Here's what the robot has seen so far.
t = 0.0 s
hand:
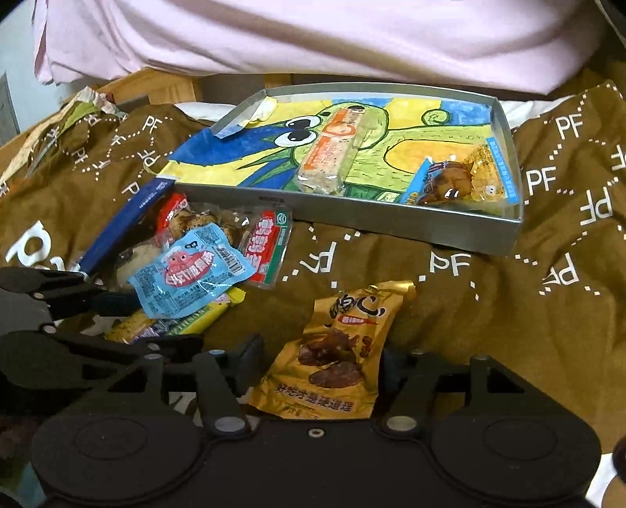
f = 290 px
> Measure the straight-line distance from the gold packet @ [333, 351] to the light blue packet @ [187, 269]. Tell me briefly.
Close to 13.0 cm.
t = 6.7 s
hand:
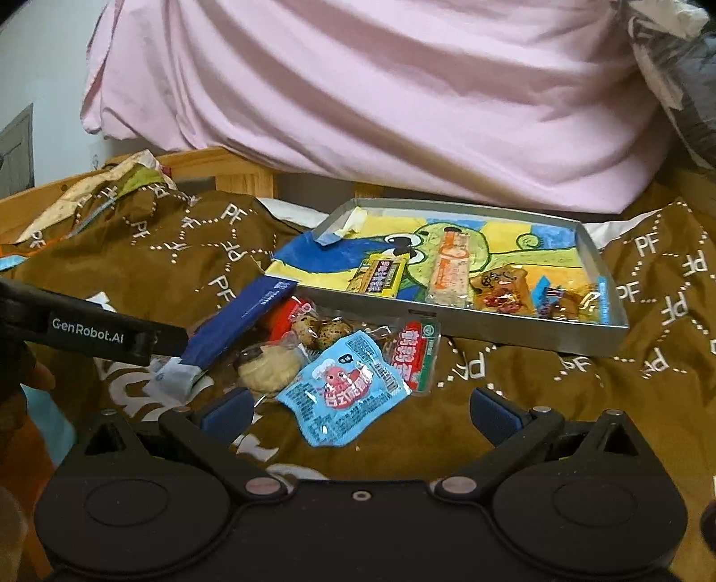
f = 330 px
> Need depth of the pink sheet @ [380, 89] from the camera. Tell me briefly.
It's about 42.4 cm away.
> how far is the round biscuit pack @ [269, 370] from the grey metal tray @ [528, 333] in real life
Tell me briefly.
Close to 20.6 cm.
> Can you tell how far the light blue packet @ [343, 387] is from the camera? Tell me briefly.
Approximately 22.8 cm.
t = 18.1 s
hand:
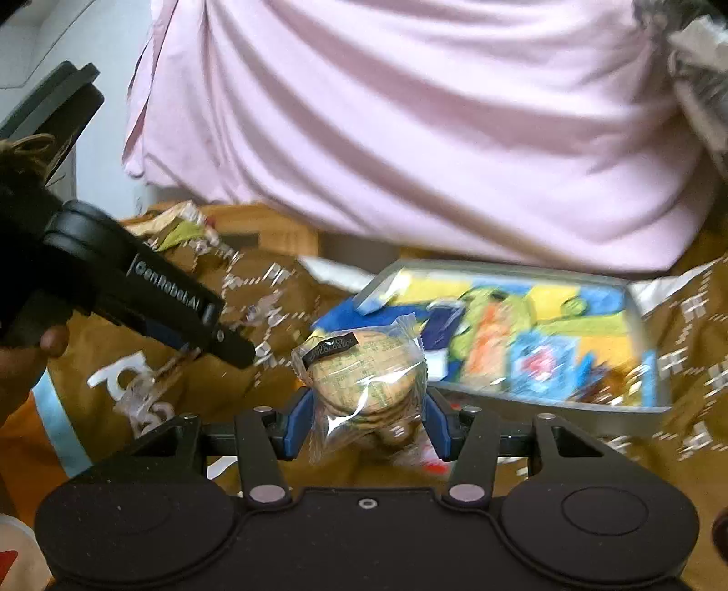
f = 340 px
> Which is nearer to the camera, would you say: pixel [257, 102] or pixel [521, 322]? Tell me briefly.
Pretty sure it's pixel [521, 322].
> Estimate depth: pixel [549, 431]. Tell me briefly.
About 7.8 cm.
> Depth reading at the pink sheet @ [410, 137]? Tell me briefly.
Looks like 45.7 cm.
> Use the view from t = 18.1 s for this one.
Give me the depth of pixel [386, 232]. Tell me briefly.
I'd estimate 49.2 cm.
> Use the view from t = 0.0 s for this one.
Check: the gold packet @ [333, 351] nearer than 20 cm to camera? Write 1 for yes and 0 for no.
1
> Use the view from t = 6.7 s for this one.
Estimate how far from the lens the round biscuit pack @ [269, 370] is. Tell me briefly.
Roughly 23.8 cm from the viewpoint.
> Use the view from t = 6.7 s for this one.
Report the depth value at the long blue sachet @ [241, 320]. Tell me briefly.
Its depth is about 26.7 cm.
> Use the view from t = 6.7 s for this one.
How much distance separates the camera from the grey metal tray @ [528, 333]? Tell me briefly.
It's about 25.0 cm away.
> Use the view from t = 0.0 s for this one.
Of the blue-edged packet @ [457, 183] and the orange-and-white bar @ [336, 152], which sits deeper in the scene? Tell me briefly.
The orange-and-white bar is more distant.
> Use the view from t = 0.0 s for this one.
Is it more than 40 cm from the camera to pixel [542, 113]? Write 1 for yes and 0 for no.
0
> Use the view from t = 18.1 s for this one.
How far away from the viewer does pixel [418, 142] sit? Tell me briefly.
Approximately 45.5 cm.
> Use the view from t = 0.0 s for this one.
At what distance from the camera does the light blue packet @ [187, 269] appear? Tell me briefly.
Roughly 20.2 cm from the viewpoint.
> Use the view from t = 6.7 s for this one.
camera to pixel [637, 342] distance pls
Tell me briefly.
Roughly 24.3 cm.
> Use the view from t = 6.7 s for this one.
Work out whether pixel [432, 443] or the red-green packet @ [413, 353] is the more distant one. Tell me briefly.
The red-green packet @ [413, 353] is the farther one.
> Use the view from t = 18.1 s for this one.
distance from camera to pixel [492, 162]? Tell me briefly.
Roughly 44.6 cm.
